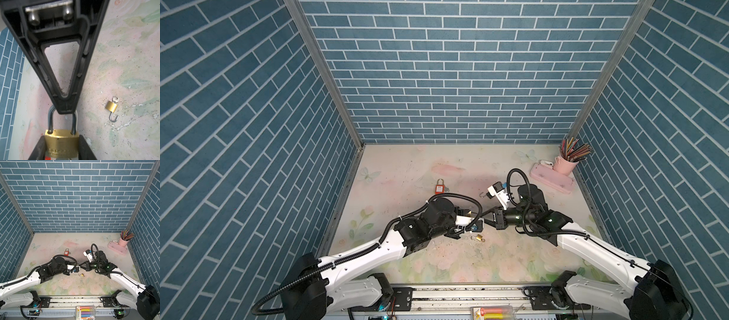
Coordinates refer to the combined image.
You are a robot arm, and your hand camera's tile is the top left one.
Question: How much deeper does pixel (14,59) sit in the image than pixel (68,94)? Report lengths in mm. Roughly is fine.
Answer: 498 mm

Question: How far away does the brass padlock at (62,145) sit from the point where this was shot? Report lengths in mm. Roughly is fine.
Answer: 80 mm

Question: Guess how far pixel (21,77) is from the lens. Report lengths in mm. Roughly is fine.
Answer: 552 mm

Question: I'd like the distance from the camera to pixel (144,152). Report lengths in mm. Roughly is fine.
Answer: 190 mm

